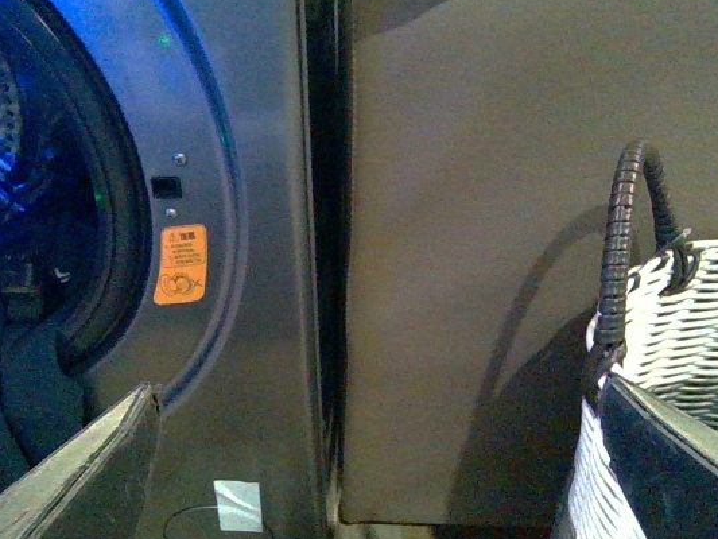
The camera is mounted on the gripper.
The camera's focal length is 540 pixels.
- the orange sticker separation from fingertips: 26cm
- the woven basket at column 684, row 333 separation from fingertips: 31cm
